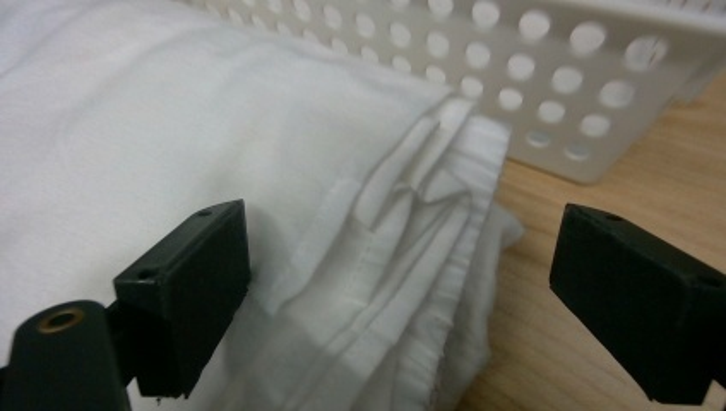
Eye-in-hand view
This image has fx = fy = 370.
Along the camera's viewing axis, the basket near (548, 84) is 12.5 centimeters out.
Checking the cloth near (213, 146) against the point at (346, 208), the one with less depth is the point at (346, 208).
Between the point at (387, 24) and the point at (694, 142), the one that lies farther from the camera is the point at (694, 142).
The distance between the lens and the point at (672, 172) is 15.9 centimeters.
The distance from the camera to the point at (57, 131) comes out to 14.3 centimeters.
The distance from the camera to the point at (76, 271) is 10.2 centimeters.
